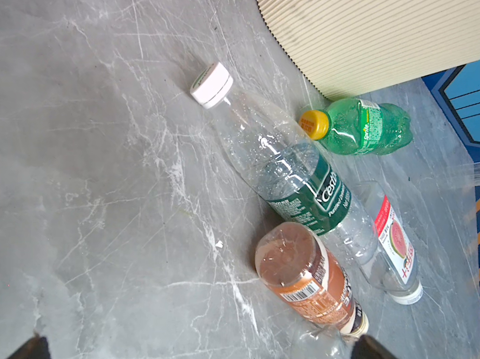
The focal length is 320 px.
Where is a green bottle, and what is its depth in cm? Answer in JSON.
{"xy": [358, 125], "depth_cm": 35.2}
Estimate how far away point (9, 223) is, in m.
0.182
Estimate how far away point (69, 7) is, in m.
0.223
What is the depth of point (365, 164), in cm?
44.9
